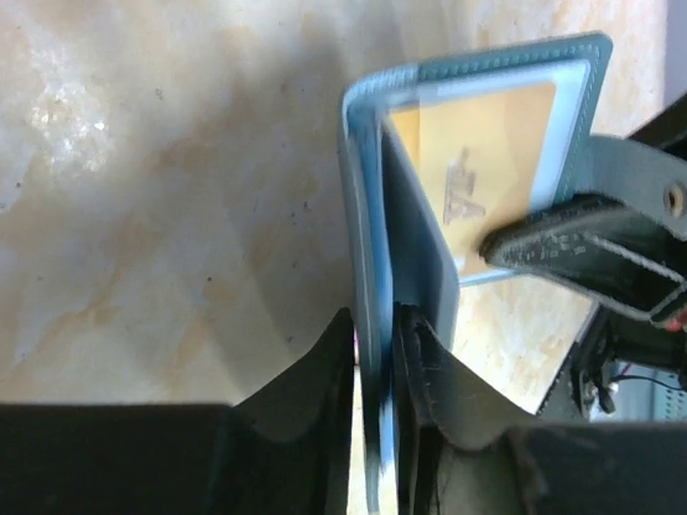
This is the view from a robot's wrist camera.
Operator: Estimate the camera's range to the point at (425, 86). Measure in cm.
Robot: Roughly 14.2 cm.
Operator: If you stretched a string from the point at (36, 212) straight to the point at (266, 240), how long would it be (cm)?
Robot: Roughly 6.7 cm.
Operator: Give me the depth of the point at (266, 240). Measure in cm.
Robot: Roughly 17.1 cm.
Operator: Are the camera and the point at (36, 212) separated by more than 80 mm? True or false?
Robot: True.
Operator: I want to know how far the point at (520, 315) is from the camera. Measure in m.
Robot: Roughly 0.347 m.
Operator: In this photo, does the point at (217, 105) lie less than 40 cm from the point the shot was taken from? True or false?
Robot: True.
